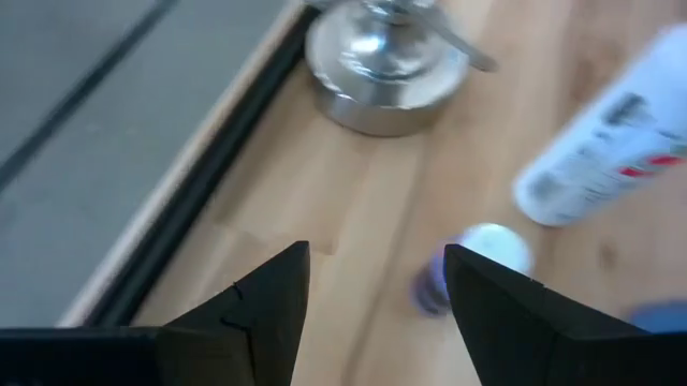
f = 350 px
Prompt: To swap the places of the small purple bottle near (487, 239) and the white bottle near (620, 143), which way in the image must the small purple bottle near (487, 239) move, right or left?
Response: right

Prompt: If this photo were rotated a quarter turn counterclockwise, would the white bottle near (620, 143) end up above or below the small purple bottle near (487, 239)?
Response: above

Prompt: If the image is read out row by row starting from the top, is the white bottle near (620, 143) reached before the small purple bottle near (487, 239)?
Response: yes

